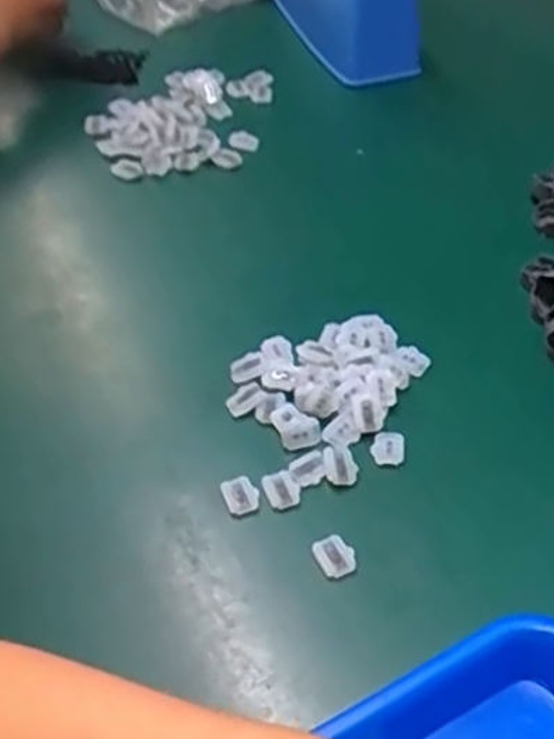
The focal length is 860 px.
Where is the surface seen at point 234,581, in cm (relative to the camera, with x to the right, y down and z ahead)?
(-2.0, 10.2, 41.0)

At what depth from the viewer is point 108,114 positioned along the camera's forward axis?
71.6cm

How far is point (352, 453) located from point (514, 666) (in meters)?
0.15

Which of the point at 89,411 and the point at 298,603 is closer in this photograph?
the point at 298,603

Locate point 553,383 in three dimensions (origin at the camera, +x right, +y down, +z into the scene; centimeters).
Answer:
(16.2, 0.8, 49.9)

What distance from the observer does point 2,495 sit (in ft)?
1.64

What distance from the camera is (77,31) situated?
777 millimetres

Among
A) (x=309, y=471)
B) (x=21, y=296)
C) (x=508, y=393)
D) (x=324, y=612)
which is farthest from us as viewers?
(x=21, y=296)

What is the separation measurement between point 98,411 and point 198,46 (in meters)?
0.43

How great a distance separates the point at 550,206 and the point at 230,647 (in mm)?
379

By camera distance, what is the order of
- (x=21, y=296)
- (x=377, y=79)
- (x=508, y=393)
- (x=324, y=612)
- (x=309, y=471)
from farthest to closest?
1. (x=377, y=79)
2. (x=21, y=296)
3. (x=508, y=393)
4. (x=309, y=471)
5. (x=324, y=612)

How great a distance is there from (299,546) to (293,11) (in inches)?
21.74

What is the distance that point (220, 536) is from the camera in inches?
16.96

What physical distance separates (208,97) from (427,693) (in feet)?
1.75

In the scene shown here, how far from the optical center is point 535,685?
1.172 ft

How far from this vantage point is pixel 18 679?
308mm

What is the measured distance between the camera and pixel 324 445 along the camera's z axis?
460 mm

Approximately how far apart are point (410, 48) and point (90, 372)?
40.0 centimetres

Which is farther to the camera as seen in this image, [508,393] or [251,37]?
[251,37]

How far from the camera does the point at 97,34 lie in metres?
0.79

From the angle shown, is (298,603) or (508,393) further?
(508,393)

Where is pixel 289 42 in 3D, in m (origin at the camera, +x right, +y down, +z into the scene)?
(0.012, -0.281, 0.781)

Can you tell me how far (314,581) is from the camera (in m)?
0.41
